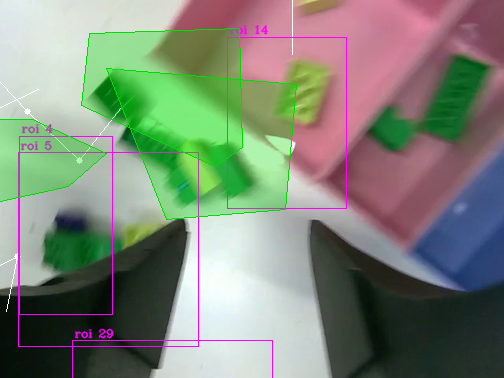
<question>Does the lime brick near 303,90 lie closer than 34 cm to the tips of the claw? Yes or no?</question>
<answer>Yes.</answer>
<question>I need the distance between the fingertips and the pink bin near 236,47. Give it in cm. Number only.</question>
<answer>19.3</answer>
